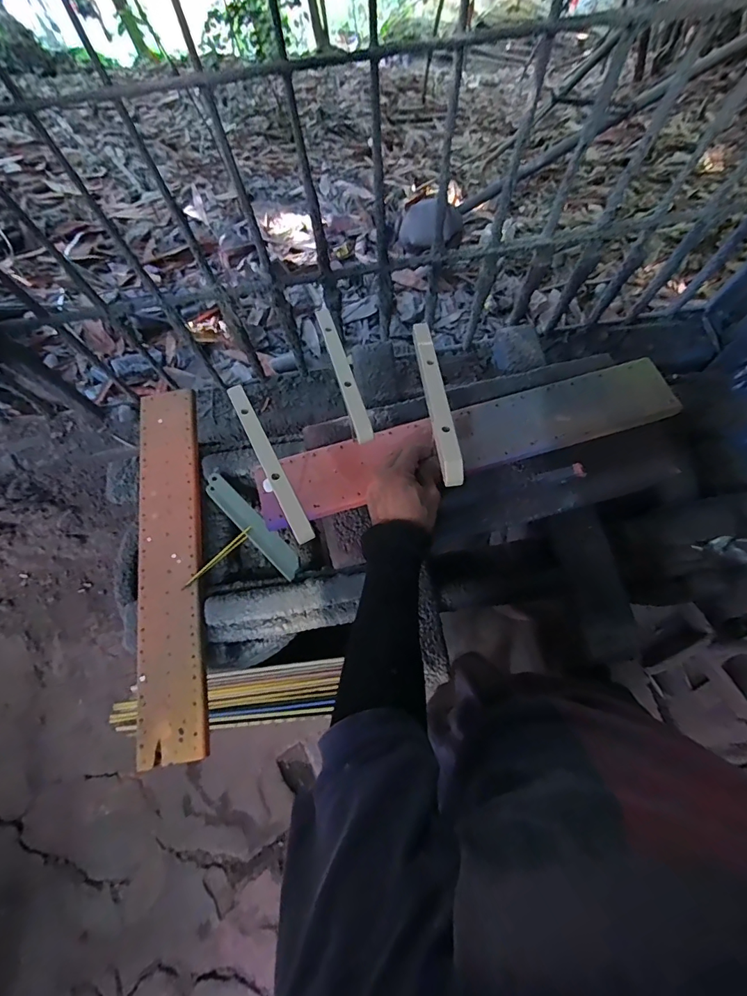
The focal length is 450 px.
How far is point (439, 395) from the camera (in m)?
0.42
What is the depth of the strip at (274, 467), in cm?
41.0
